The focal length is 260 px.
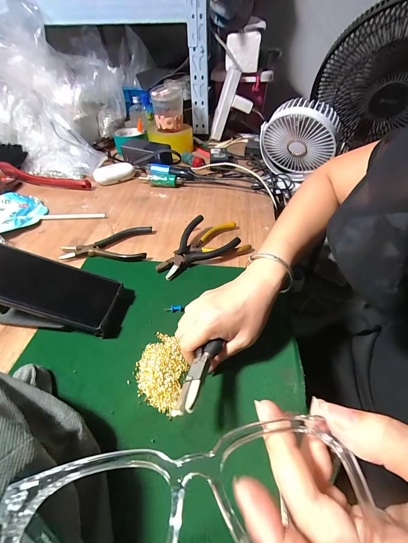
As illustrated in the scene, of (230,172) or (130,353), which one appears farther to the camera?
(230,172)

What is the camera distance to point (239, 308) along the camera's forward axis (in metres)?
0.246

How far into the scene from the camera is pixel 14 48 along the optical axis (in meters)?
0.602

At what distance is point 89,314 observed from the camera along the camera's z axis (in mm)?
302

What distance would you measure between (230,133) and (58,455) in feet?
2.771

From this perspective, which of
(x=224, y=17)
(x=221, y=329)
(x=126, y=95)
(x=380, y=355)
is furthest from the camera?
(x=224, y=17)

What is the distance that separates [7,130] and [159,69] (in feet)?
1.561

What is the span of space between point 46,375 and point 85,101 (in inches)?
29.47

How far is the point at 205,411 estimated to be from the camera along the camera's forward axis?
0.821ft

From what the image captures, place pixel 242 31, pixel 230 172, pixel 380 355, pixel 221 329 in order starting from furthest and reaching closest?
1. pixel 242 31
2. pixel 230 172
3. pixel 380 355
4. pixel 221 329

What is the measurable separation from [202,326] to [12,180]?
65.1 cm

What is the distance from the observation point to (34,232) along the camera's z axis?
45.9cm

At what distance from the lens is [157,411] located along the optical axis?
248 mm

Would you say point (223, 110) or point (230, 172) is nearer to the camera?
point (230, 172)

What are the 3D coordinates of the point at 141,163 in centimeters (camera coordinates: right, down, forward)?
(-15.1, -26.0, 61.9)

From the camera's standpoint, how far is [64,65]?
2.292 feet

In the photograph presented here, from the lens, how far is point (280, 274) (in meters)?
0.265

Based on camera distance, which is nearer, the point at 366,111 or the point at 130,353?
the point at 130,353

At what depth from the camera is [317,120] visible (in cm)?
45.3

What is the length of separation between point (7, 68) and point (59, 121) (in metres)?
0.305

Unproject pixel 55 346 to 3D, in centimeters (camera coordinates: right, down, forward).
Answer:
(-17.3, 8.8, 29.9)

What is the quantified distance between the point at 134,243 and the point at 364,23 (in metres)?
0.716

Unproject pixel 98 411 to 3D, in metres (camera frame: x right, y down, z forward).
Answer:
(-0.103, 0.137, 0.250)
